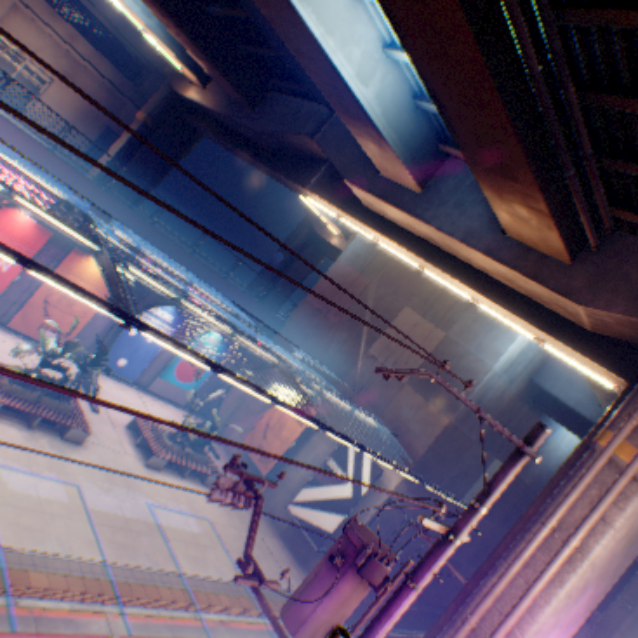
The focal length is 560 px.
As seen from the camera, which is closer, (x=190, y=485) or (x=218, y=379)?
(x=190, y=485)

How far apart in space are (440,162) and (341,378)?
14.4 m

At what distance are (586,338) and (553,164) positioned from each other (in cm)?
478

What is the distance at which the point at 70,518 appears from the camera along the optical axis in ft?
54.4

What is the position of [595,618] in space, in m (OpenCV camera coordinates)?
(10.15, 10.90, 19.80)

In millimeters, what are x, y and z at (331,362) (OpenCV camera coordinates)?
(767, 2251, 29271)

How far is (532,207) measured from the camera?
11.8 metres

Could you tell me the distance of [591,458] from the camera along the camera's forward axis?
1130 cm

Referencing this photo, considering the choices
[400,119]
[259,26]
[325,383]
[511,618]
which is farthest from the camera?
[325,383]

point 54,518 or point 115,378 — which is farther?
point 115,378

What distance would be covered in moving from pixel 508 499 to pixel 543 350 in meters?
11.1

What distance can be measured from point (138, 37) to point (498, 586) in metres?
42.0

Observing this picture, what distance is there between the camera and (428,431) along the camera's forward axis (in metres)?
24.3

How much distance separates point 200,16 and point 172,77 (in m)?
10.7

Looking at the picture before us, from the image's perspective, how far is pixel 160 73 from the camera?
42.1 m

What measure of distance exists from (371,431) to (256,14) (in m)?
17.8

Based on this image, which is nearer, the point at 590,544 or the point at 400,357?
the point at 590,544

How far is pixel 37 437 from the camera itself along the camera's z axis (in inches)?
749

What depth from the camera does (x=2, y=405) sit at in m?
18.3

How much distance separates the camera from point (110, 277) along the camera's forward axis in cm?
1303

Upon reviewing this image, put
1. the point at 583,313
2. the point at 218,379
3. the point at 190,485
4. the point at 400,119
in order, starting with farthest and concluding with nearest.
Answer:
the point at 218,379 → the point at 190,485 → the point at 400,119 → the point at 583,313

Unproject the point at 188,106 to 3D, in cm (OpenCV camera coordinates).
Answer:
(-729, -1213, 3215)

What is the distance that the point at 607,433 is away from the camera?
441 inches
